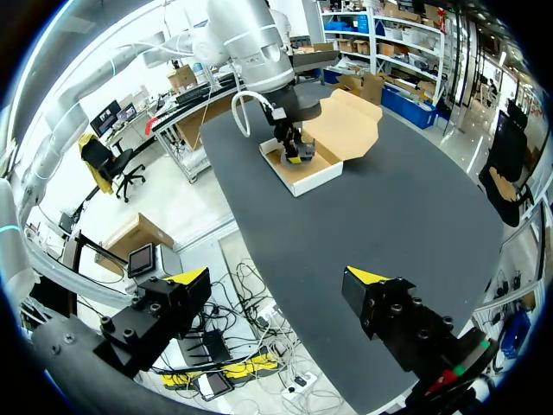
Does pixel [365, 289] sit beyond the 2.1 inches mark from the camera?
yep
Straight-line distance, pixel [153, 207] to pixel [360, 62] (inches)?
Just about 157.3 inches.
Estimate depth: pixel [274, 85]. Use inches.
That's 10.6 inches.
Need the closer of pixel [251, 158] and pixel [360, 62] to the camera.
Should be pixel [251, 158].
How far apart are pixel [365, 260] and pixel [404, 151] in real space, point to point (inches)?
roughly 15.1 inches
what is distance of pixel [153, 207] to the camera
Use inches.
Around 64.7 inches.
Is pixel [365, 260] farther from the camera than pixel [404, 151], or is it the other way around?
I'd go with pixel [404, 151].
